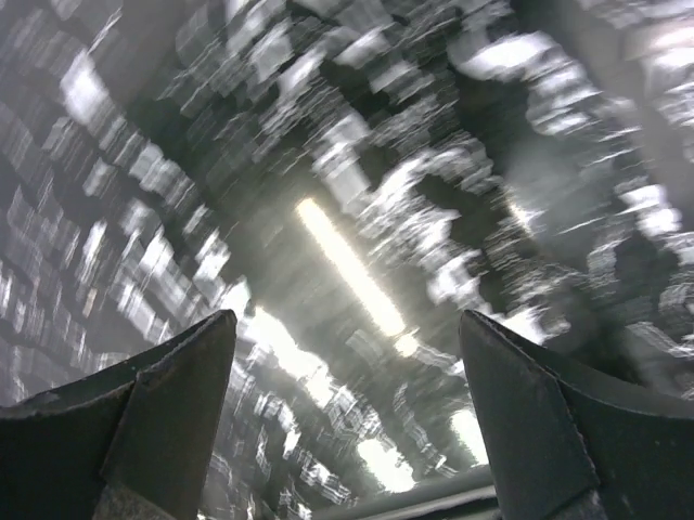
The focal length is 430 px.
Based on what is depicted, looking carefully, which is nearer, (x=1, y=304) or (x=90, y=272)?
(x=90, y=272)

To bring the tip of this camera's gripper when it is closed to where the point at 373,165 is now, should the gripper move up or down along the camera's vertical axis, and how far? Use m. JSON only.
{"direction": "up", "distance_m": 0.074}

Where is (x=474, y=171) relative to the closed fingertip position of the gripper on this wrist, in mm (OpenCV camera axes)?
(66, -68, 73)

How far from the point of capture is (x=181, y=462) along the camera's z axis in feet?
0.34

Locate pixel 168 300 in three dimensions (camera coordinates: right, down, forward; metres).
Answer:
(-0.130, 0.026, 0.300)

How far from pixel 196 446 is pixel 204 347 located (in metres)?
0.03

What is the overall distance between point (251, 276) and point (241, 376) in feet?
0.28

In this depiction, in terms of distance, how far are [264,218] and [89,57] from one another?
13.2cm

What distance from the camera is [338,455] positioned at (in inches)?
13.05

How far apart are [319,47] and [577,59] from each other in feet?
0.40

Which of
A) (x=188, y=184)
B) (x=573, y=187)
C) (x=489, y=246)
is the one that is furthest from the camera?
(x=188, y=184)

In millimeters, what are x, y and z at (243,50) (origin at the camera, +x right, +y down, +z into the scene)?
(-56, -112, 220)

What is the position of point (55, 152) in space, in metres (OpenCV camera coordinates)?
(-0.189, -0.072, 0.269)

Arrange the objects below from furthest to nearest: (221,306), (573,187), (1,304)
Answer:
(1,304)
(221,306)
(573,187)

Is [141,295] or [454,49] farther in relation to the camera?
[141,295]

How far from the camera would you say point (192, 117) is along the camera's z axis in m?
0.24

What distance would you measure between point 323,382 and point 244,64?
0.21 m

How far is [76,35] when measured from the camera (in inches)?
9.24

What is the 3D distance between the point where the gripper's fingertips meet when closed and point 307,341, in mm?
148

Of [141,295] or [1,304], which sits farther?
[1,304]

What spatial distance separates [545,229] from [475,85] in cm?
8.4

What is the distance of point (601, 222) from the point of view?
0.22m

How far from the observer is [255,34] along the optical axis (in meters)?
0.22

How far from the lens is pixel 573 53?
0.19 m

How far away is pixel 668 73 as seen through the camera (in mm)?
188

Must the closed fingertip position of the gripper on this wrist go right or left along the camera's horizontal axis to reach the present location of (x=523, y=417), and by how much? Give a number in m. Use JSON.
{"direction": "right", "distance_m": 0.041}

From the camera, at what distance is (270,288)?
27.9 centimetres
